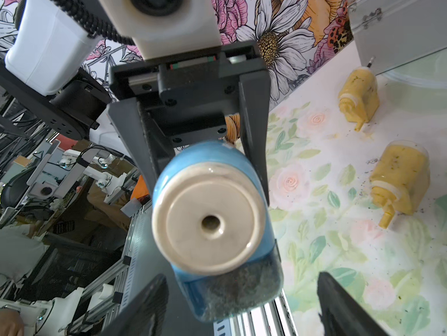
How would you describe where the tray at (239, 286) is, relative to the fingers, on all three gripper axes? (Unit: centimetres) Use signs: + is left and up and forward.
0.1, -1.2, 0.6
